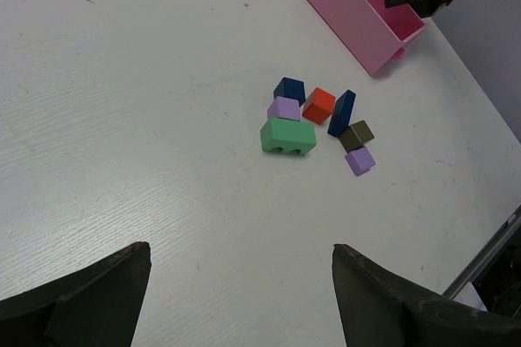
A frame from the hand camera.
If this image were split down the middle into two tiles, which tile would lack the long dark blue block at (345, 103), right or left? -> Left
Suppose the lens faces north horizontally: is the long dark blue block at (345, 103) more to the west or east of the image centre? -> East
